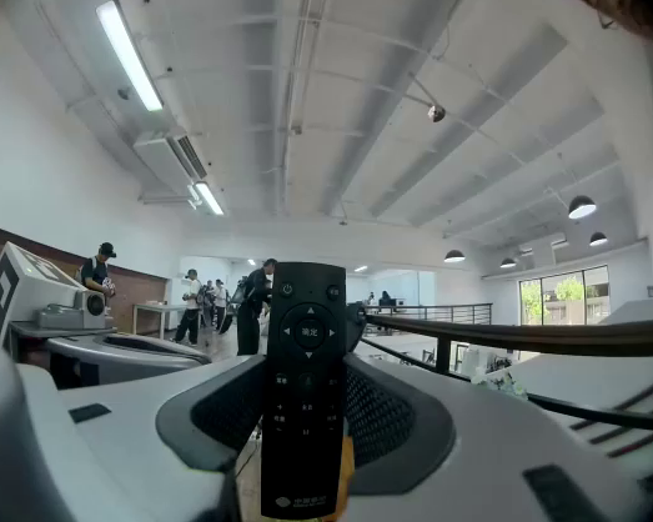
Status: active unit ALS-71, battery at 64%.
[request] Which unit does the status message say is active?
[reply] The active unit is ALS-71.
[request] Quick one: the surface at (x=159, y=128) nearer the lens than the black remote control at (x=302, y=384)?
[reply] No
[request] What's the depth to the surface at (x=388, y=176)? Tell me briefly.
[reply] 3.72 m, roughly.
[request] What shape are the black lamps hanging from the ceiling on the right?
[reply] They are dome-shaped.
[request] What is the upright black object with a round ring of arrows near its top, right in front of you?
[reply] It is a remote control.
[request] For this image, determine the depth of the surface at (x=362, y=317). Tell me briefly.
[reply] Roughly 1.36 m from the viewpoint.
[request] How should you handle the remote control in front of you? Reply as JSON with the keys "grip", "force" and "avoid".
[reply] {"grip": "hold it by its two long side edges", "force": "gentle but firm", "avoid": "pressing the buttons on its front"}
